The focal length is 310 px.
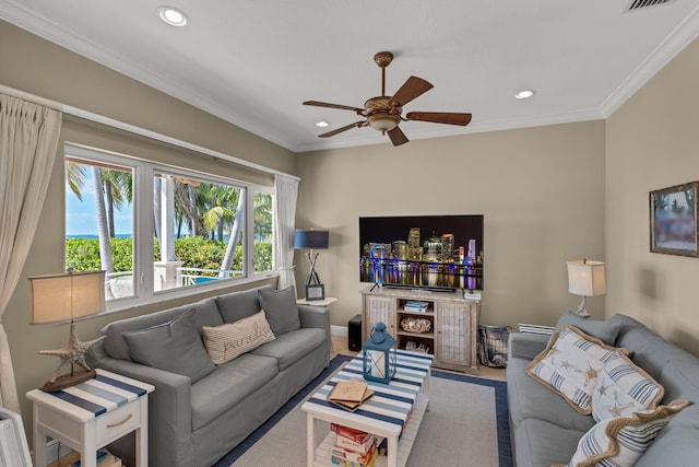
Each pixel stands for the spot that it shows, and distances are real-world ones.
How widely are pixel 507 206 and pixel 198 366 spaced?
139 inches

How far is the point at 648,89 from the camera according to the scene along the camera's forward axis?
2564 millimetres

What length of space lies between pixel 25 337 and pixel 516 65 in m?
3.90

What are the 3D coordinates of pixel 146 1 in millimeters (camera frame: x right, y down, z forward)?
(-1150, -1314, 1785)

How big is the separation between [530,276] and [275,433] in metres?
3.10

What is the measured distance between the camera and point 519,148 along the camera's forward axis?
12.1ft

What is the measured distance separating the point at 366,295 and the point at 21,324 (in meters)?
2.93

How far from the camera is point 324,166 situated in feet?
15.2

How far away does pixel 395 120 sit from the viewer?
2115 millimetres

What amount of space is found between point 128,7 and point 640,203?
4.02 m

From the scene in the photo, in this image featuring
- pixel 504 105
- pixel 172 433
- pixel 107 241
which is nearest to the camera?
pixel 172 433

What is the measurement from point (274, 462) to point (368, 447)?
705 mm

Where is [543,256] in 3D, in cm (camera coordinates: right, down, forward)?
(222, 26, 359)

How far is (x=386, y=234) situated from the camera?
13.2 ft

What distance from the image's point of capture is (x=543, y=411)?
5.86ft

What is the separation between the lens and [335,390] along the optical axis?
1949 mm

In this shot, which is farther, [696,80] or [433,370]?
[433,370]

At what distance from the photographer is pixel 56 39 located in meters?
2.04

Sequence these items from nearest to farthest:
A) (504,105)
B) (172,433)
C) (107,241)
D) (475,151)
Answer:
(172,433) < (107,241) < (504,105) < (475,151)

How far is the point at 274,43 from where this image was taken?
2189 mm

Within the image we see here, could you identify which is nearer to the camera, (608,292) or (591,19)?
(591,19)

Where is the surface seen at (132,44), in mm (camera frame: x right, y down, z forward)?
(-1522, -1326, 2207)

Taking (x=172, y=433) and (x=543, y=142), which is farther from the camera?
(x=543, y=142)
